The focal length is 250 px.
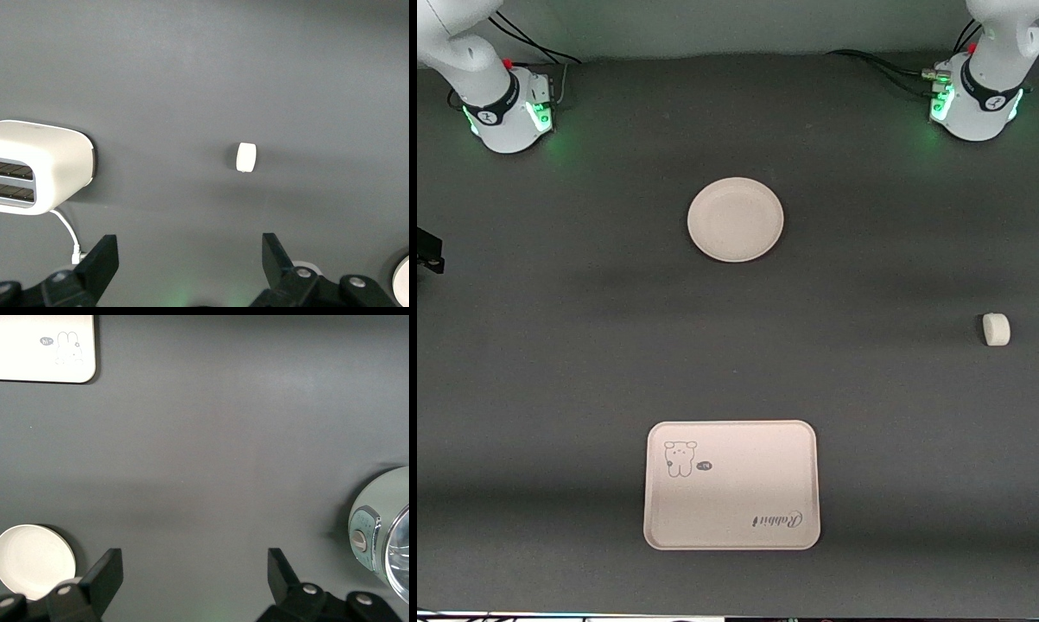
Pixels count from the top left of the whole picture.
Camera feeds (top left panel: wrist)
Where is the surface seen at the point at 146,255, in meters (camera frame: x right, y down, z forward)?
(-0.155, 0.257, 0.639)

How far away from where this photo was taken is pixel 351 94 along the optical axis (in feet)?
1.65

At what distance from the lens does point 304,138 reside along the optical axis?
53.4cm

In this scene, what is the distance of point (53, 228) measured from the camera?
0.63 metres

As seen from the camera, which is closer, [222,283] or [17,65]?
[17,65]

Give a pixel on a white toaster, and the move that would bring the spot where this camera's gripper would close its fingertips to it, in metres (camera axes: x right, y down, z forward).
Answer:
[44, 167], offset (-0.257, -0.044, 0.243)

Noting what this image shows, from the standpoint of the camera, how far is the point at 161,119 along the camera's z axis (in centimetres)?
53.9

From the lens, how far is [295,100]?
1.685ft

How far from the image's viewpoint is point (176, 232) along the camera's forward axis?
2.021ft

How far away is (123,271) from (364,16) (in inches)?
31.41

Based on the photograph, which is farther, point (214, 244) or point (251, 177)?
point (214, 244)

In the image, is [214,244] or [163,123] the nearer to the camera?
[163,123]

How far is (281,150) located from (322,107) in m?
0.12

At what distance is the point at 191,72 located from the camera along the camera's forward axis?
0.51 meters

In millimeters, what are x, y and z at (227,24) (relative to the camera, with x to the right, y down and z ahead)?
(40, -257, 481)

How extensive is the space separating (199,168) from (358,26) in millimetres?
424

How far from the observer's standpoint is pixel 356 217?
57.8 centimetres

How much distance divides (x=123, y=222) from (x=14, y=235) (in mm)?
301
